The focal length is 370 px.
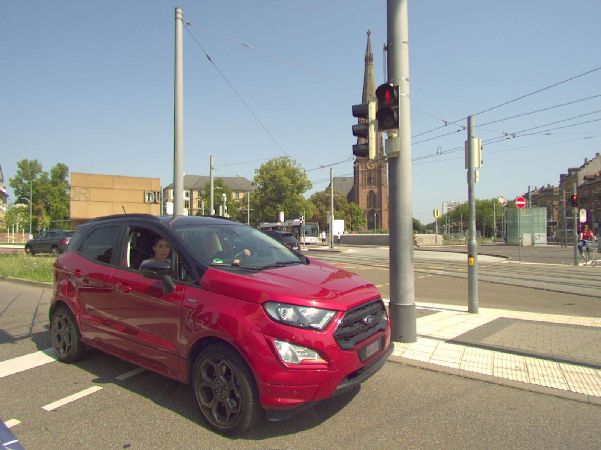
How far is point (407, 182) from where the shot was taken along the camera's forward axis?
4797mm

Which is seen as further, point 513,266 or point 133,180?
point 133,180

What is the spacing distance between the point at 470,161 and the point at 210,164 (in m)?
23.6

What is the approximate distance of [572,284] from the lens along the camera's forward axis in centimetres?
1092

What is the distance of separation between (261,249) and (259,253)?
101mm

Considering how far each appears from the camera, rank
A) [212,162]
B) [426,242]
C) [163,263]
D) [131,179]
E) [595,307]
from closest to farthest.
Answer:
[163,263]
[595,307]
[212,162]
[131,179]
[426,242]

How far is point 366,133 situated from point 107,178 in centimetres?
4094

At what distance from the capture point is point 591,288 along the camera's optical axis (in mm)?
9985

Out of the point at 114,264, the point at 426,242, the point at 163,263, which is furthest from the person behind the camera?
the point at 426,242

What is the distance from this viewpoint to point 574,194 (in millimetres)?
17357

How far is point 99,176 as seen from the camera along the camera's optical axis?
3916cm

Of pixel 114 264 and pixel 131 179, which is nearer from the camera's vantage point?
pixel 114 264

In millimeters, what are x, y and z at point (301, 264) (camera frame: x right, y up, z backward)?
(2, -394, -3892)

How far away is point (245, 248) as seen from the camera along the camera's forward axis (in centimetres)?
440

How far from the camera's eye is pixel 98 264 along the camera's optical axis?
151 inches

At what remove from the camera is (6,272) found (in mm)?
10476

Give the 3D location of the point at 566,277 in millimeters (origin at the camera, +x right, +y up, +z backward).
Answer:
(8482, -1634, -12572)

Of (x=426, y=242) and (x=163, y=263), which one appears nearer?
(x=163, y=263)

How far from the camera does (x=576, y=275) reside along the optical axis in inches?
514

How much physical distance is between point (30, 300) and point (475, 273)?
899 centimetres

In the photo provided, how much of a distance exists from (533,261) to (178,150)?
1787 cm

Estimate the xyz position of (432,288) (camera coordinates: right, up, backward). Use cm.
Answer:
(343, -162, -1008)

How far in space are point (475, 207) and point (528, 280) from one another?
5.98 meters
